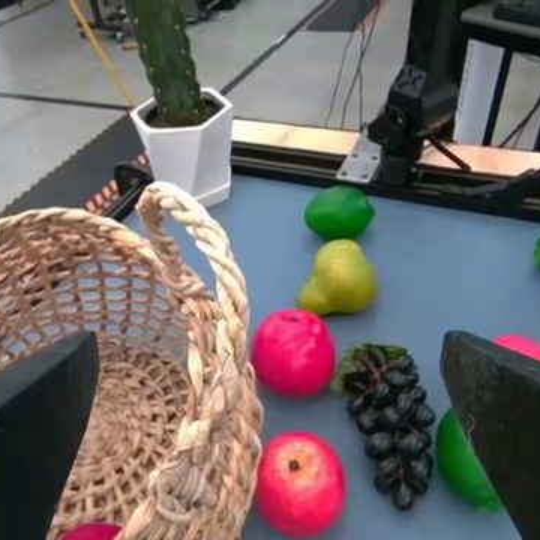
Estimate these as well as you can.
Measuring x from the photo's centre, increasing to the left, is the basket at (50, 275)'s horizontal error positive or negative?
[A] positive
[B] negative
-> A
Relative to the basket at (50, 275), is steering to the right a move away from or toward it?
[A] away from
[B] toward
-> A
